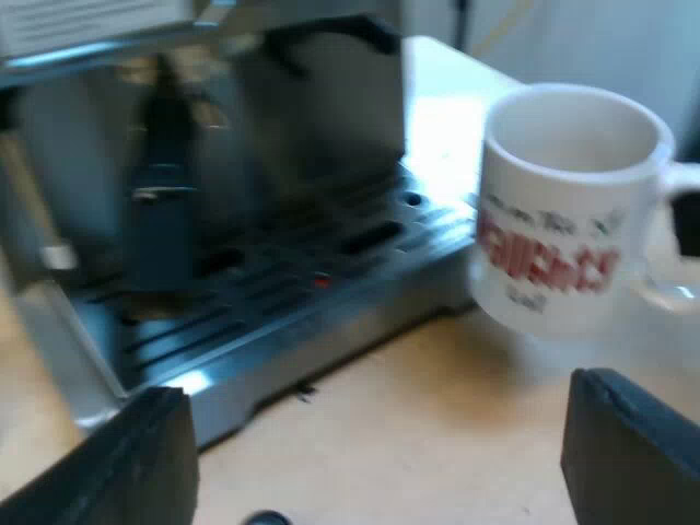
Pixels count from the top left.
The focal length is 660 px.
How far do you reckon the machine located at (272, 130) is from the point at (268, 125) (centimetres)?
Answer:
Looks like 0.6 cm.
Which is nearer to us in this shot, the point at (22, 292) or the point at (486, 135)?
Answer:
The point at (486, 135), by the look of it.
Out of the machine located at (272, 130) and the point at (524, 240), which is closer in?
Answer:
The point at (524, 240), it seems.
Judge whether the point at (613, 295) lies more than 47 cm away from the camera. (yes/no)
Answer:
no
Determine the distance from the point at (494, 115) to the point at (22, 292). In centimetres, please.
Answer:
Best guess: 29.3 cm.
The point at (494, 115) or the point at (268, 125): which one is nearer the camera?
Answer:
It's the point at (494, 115).
